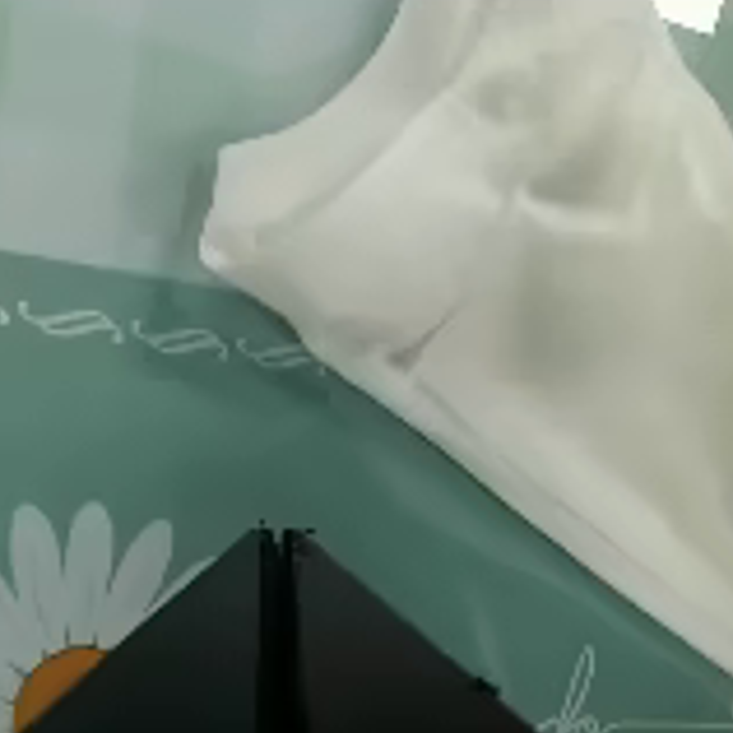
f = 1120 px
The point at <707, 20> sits forty-seven centimetres from the camera.
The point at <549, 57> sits forty-one centimetres from the camera.
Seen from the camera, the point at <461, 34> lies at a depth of forty centimetres.
